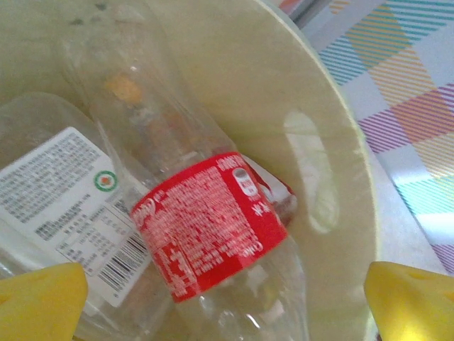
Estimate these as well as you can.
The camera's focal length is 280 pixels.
[request] Which direction, right or left, do you sweep the white label seen at [57, 191] to get it closer to the gripper, as the camera sees it?
[reply] right
[request] From the camera's view, to catch the red label seen at [206, 227] before it topples sideways into the white label seen at [57, 191], put the support on its left or right side?
[reply] left
